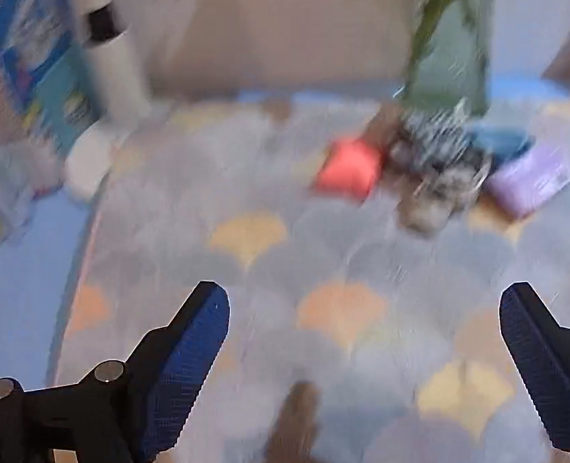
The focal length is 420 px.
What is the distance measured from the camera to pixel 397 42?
0.388 metres

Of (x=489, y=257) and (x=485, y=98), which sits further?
(x=485, y=98)

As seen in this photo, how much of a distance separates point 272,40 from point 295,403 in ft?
1.120

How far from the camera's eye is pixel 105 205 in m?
0.315

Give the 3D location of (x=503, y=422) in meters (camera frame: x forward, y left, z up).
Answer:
(0.189, -0.112, -0.109)

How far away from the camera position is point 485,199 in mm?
291

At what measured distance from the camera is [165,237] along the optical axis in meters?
0.304

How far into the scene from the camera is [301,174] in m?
0.332

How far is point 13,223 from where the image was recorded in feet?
1.083

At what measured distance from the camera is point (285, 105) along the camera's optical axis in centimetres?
40.4

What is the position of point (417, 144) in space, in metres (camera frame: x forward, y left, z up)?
(0.275, -0.092, 0.060)

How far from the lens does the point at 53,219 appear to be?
0.347 m

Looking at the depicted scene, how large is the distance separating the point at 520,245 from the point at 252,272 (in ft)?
0.616

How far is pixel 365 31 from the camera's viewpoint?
384mm

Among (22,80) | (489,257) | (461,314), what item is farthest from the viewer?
(22,80)

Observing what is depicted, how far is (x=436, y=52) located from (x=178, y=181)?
0.257 metres

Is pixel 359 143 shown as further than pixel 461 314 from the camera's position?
Yes

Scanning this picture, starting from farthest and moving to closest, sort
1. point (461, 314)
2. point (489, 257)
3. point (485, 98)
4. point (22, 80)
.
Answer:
point (485, 98)
point (22, 80)
point (489, 257)
point (461, 314)

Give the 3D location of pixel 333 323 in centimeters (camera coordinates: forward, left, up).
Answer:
(24.6, -2.8, -5.6)

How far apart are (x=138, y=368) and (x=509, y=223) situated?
276 millimetres

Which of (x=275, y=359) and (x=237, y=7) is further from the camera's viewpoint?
(x=237, y=7)

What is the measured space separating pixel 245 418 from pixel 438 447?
0.341 feet

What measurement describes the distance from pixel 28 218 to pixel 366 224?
31.5 cm
